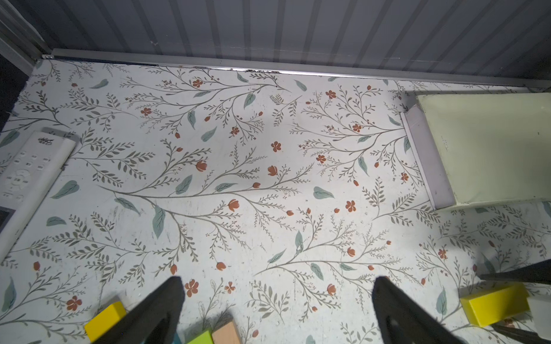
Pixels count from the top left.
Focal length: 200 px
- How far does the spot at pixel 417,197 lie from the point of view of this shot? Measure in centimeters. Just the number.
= 30.9
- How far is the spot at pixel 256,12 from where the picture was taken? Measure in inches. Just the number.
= 12.9
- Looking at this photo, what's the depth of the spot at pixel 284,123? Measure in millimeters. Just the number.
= 335
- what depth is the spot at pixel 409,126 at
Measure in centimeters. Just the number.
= 35.2
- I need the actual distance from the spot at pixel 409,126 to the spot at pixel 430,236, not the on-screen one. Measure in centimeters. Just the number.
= 17.7
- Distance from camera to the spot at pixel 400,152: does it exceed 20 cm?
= yes
